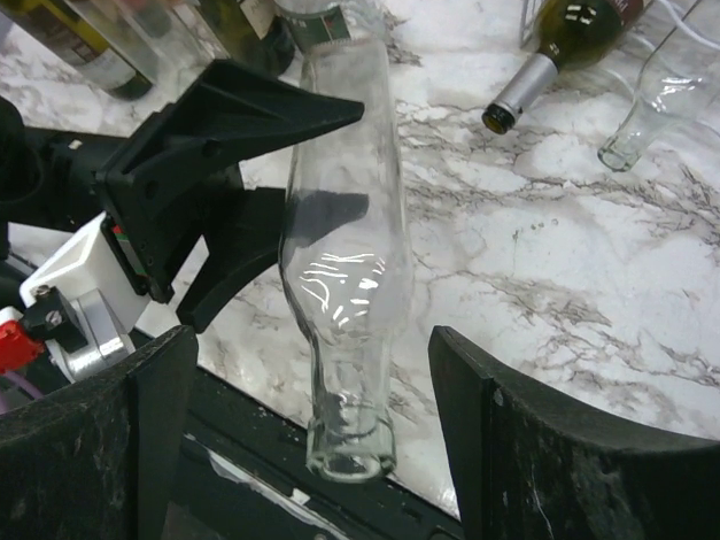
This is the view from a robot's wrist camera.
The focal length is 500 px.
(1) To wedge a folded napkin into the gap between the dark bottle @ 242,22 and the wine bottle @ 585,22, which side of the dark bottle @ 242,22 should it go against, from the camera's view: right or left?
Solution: Right
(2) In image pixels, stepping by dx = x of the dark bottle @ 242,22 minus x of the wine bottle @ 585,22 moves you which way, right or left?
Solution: Left
